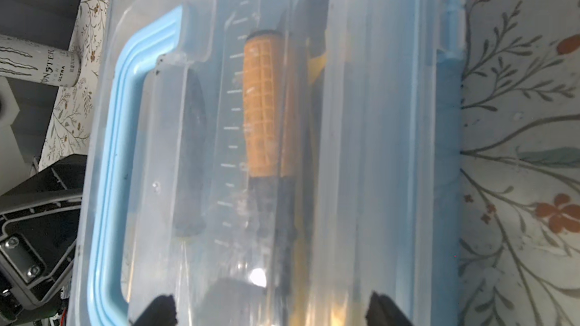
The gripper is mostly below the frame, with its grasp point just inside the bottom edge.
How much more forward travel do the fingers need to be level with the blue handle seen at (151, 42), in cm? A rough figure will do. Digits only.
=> 8
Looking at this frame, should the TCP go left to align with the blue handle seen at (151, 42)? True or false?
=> true
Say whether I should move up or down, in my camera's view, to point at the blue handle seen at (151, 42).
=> up
